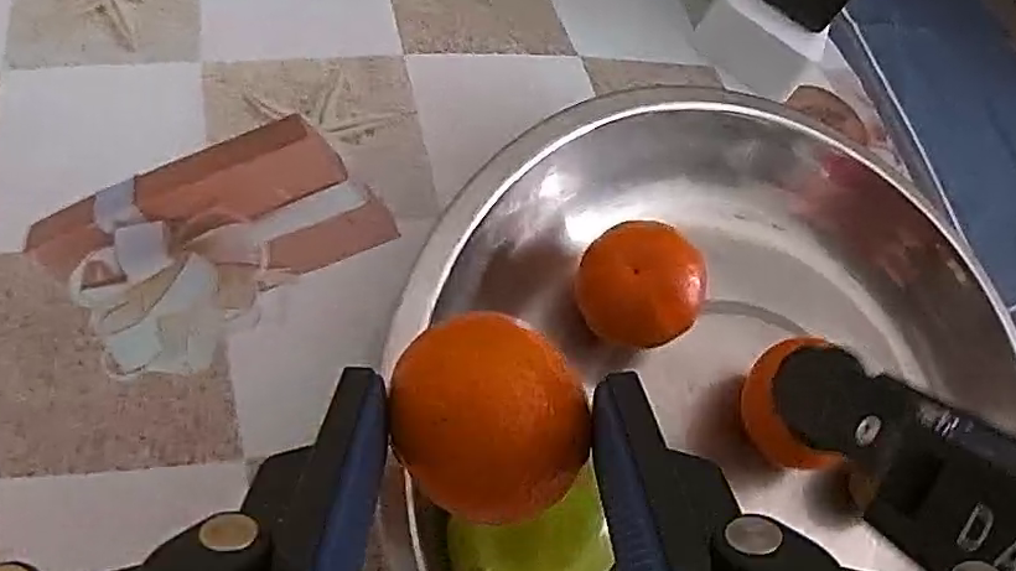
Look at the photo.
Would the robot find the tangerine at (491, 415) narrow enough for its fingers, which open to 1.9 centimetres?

Nope.

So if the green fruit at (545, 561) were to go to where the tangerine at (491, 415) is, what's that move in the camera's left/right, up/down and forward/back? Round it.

Left: 1 centimetre, up: 5 centimetres, back: 4 centimetres.

